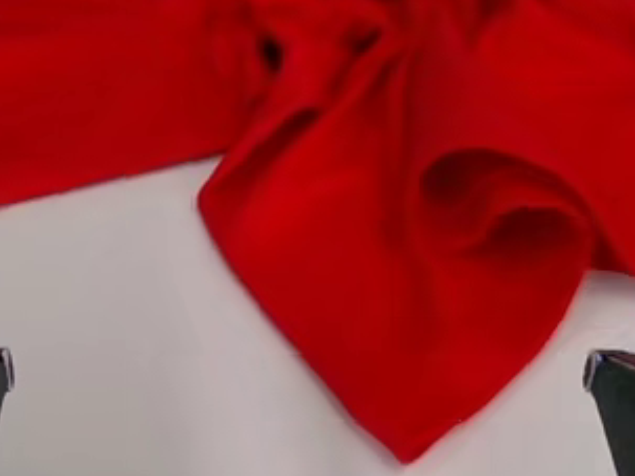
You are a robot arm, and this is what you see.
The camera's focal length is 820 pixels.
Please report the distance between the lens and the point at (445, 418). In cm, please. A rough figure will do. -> Looks like 20 cm.
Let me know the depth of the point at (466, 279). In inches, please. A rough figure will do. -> The camera is 9 in from the point at (466, 279).
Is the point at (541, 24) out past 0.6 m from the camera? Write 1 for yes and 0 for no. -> 0
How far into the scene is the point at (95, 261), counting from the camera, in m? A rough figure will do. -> Depth: 0.25 m.
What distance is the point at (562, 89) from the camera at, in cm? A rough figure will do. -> 29 cm.
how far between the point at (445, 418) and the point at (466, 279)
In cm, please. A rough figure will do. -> Roughly 5 cm.
